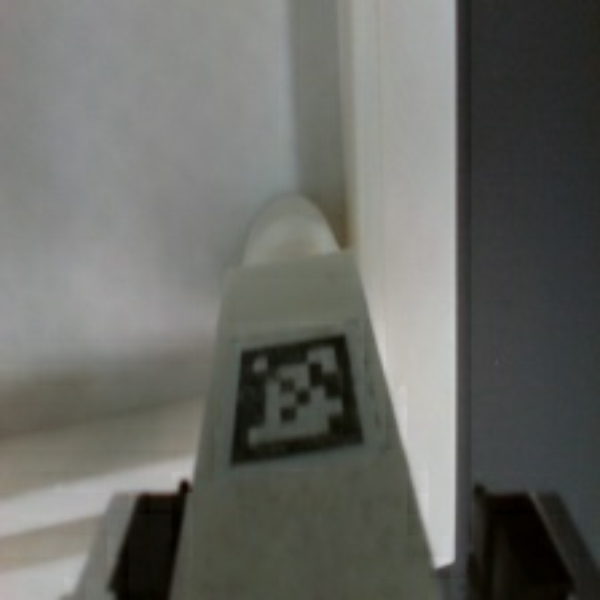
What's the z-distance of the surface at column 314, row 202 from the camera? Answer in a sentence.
The surface at column 314, row 202 has a depth from the camera of 0.132 m.
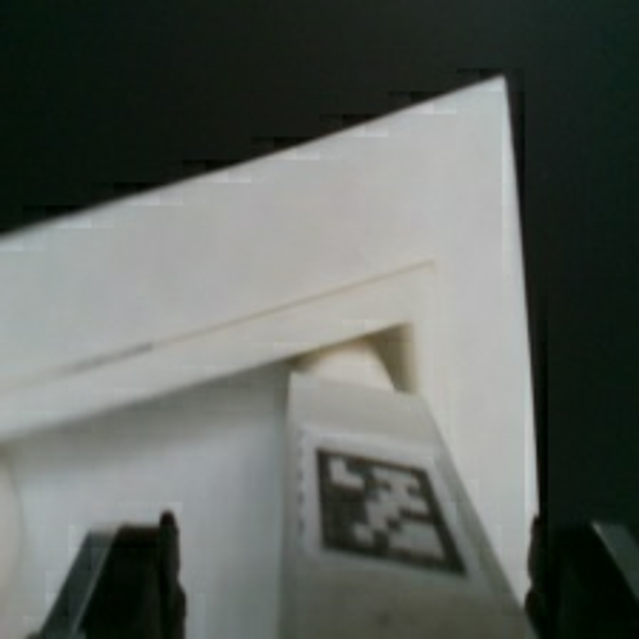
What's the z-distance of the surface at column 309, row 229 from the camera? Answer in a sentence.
The surface at column 309, row 229 has a depth from the camera of 0.100 m.
